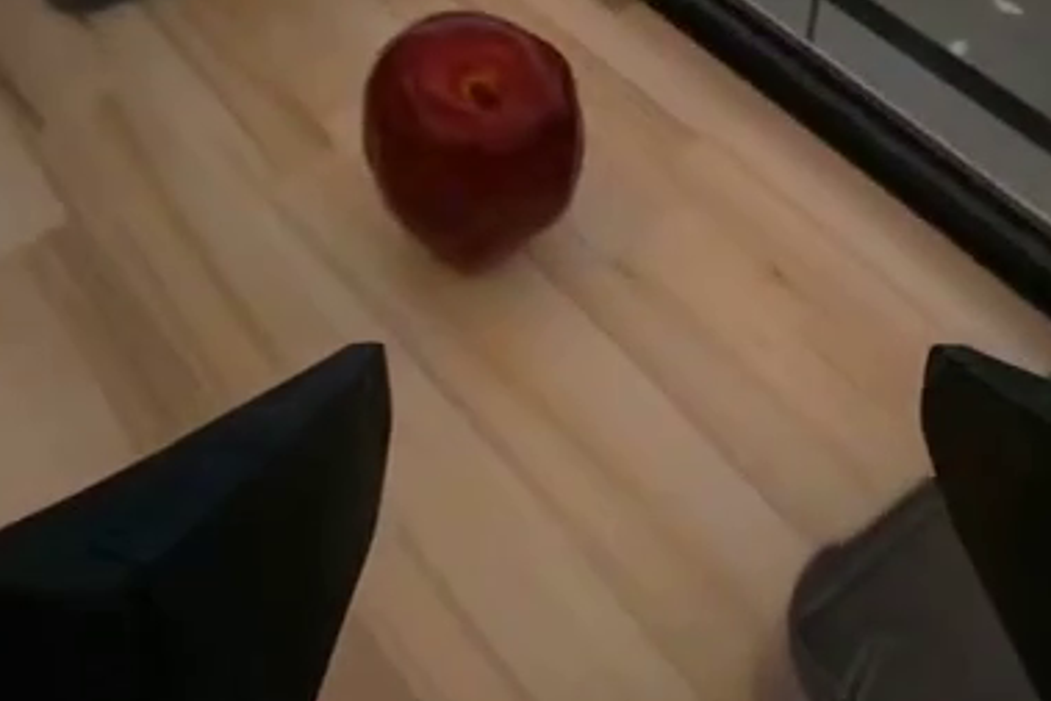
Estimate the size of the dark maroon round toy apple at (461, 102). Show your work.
Physical span ~ 7.5 cm
Endpoints: (422, 24), (529, 237)
Span in the image = sqrt((529 - 422)**2 + (237 - 24)**2) = 238 px
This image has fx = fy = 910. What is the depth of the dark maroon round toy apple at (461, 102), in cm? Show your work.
Depth = focal length * physical span / span in the image = 910 * 7.5 / 238 = 28.7 cm
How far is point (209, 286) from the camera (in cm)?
32.0
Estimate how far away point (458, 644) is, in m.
0.257
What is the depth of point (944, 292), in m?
0.334
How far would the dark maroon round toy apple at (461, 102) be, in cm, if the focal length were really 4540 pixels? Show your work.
Depth = focal length * physical span / span in the image = 4540 * 7.5 / 238 = 143.1 cm
